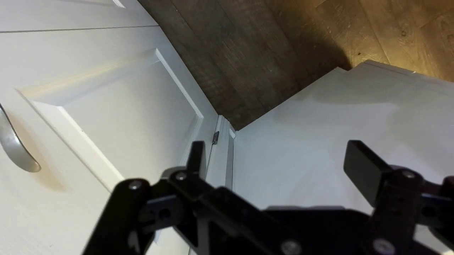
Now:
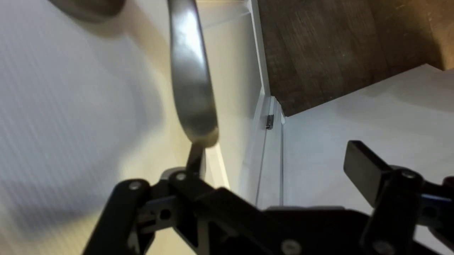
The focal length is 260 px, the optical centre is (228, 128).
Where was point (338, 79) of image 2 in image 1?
[271, 91]
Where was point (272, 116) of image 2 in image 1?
[218, 132]
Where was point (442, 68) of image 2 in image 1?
[349, 69]
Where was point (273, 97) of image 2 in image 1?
[220, 116]
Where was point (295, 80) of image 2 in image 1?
[237, 98]
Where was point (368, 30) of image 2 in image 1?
[285, 48]
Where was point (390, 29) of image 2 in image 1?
[302, 44]
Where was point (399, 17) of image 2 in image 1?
[306, 34]
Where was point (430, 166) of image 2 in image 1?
[333, 149]
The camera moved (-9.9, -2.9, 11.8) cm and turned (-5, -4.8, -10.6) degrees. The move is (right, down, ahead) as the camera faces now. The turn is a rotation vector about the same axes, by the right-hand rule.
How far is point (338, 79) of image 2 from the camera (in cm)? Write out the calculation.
In image 1: (271, 91)
Lens distortion: small
With the camera's turn undone = (271, 91) rotated by (5, 4.8, 10.6) degrees = (303, 78)
Shift in x = 303 - 338 = -35 px
Pixels from centre = 303 - 228 = 75 px
Depth = (focal length * move right - pixels from centre * move ahead) / shift = (260 * (-9.9) - 75 * 11.8) / (-35) = (-2574 - 885) / (-35) = -3459 / (-35) = 98.8 cm
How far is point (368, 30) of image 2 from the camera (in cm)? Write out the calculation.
In image 1: (285, 48)
Lens distortion: small
With the camera's turn undone = (285, 48) rotated by (5, 4.8, 10.6) degrees = (327, 35)
Shift in x = 327 - 368 = -41 px
Pixels from centre = 327 - 228 = 99 px
Depth = (focal length * move right - pixels from centre * move ahead) / shift = (260 * (-9.9) - 99 * 11.8) / (-41) = (-2574 - 1168.2) / (-41) = -3742.2 / (-41) = 91.3 cm
